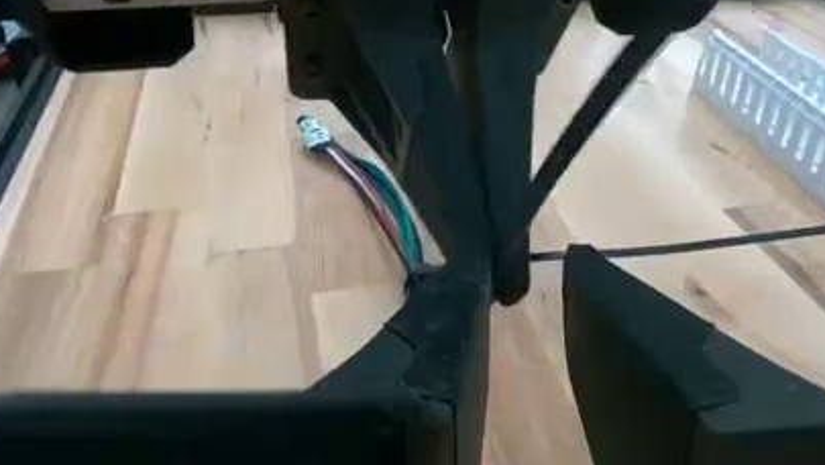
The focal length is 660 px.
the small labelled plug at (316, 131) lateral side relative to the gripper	left
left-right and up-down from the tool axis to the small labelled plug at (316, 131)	left by 0.096m; down by 0.070m
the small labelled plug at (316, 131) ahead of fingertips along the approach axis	0.273m
